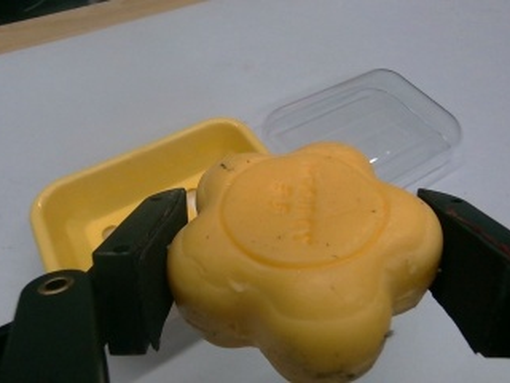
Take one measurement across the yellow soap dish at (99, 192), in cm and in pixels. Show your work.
True size ≈ 12.5 cm
Edges: (38, 246), (232, 118)
Size in pixels = sqrt((232 - 38)^2 + (246 - 118)^2) = 232 px
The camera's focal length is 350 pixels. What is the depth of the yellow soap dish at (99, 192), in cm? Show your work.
Depth = focal length * true size / size in pixels = 350 * 12.5 / 232 = 18.9 cm
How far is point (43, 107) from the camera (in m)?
0.27
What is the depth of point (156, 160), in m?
0.21
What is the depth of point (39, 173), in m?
0.23
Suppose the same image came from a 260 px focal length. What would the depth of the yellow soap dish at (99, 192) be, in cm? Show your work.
Depth = focal length * true size / size in pixels = 260 * 12.5 / 232 = 14.0 cm
